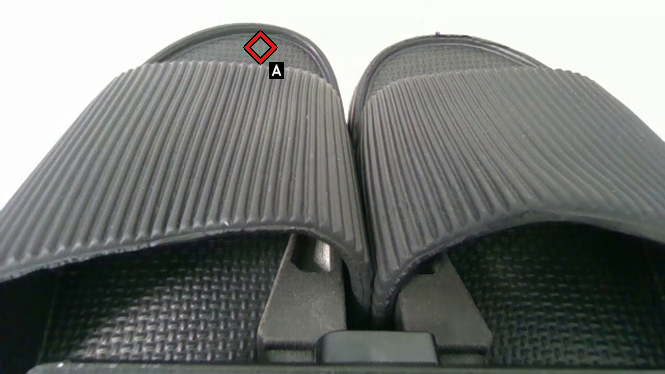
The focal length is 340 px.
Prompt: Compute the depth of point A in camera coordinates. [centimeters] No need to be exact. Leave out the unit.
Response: 13

